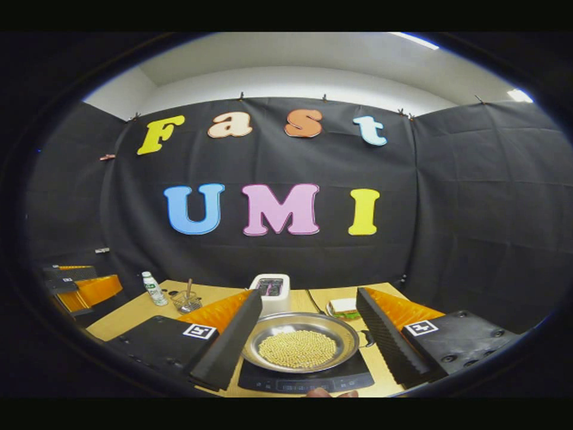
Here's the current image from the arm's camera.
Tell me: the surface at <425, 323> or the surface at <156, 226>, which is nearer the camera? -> the surface at <425, 323>
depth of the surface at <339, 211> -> 799 millimetres
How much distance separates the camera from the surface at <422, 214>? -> 762 millimetres
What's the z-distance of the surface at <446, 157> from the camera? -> 585 millimetres
